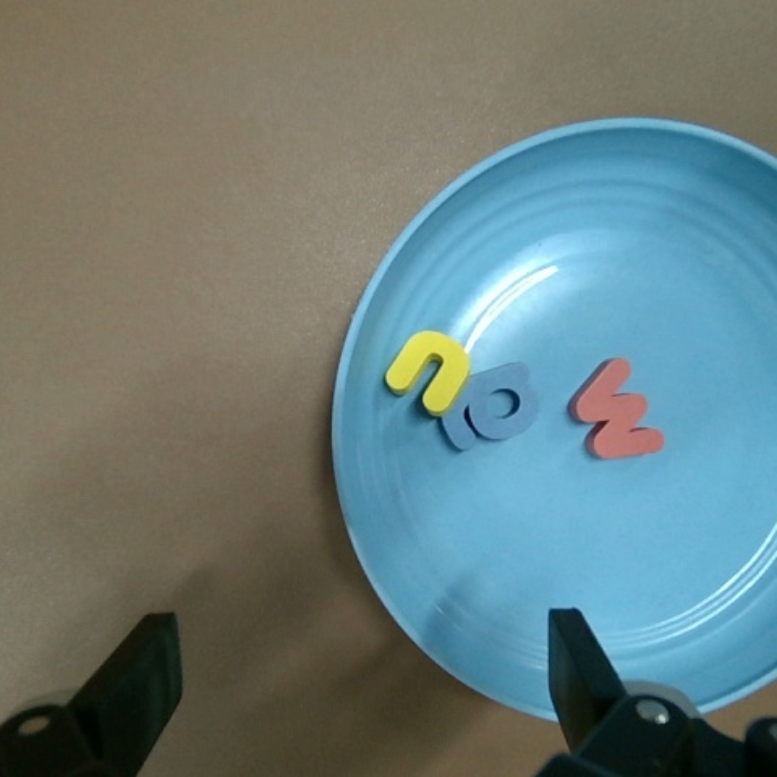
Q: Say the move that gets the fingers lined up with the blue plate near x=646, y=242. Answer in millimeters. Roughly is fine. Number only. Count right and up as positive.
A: [95, 105]
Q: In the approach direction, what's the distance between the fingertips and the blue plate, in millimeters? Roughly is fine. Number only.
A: 66
